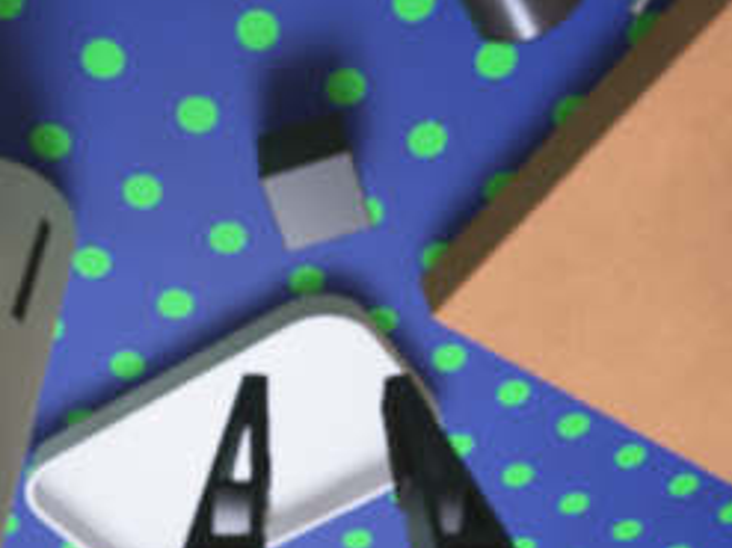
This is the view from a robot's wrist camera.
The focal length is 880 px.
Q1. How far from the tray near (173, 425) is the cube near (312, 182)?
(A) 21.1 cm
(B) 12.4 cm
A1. (B) 12.4 cm

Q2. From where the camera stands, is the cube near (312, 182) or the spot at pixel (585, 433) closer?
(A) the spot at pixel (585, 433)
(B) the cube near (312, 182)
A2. (B) the cube near (312, 182)

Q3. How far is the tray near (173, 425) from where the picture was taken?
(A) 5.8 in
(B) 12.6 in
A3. (B) 12.6 in

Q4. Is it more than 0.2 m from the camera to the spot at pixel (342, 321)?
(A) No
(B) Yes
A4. (B) Yes

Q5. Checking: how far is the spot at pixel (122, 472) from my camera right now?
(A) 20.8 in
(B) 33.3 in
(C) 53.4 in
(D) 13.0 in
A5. (D) 13.0 in

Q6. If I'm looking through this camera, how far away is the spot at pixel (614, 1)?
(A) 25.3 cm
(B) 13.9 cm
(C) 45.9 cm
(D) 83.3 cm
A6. (A) 25.3 cm

